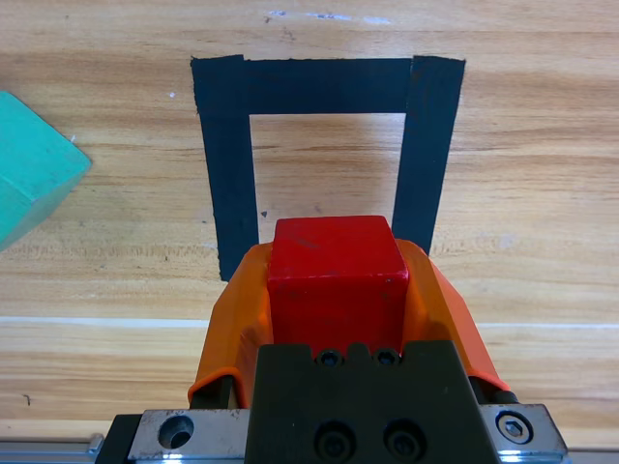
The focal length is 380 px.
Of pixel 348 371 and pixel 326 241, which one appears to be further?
pixel 326 241

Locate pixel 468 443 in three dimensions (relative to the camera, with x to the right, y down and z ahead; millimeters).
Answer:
(26, 33, 60)

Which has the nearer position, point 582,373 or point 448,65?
point 448,65

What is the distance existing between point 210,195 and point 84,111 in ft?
0.195

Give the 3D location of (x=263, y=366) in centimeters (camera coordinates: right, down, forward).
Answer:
(-0.9, 2.6, 7.6)

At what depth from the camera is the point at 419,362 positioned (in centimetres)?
7.5

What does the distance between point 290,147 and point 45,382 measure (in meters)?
0.216

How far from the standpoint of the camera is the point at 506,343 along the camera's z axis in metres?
0.212

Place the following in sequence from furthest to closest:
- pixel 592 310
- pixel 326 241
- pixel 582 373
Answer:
pixel 582 373
pixel 592 310
pixel 326 241

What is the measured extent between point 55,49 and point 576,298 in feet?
0.854

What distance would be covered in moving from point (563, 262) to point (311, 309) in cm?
14.3

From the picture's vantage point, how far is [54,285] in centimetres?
19.6

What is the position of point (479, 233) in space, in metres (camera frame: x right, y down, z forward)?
(0.079, -0.001, 0.177)

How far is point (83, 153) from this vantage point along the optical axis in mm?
160

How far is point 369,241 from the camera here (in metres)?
0.120

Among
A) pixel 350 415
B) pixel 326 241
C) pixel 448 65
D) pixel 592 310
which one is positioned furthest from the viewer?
pixel 592 310

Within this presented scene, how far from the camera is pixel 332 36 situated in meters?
0.137

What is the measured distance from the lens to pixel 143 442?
7.3 cm

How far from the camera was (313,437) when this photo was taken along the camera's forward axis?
6.2 cm

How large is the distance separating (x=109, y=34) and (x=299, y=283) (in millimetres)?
116

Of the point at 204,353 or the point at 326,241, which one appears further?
the point at 326,241

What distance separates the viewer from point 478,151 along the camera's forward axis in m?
0.157

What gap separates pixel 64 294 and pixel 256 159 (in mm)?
130
